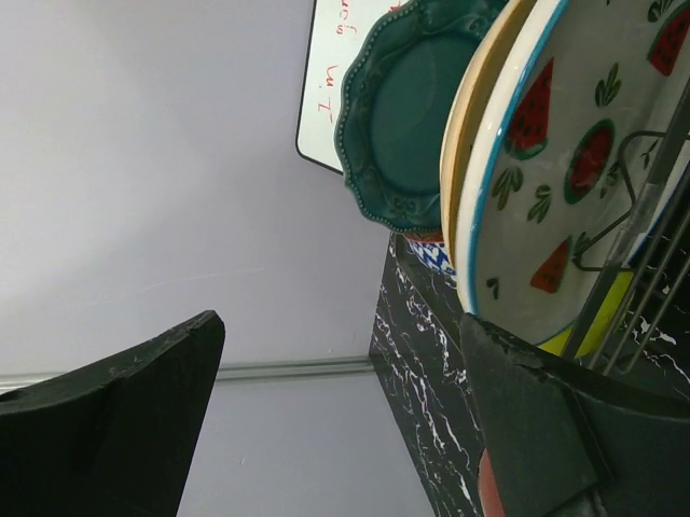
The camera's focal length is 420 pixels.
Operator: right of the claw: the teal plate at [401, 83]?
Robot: Yes
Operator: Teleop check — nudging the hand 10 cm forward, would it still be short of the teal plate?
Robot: Yes
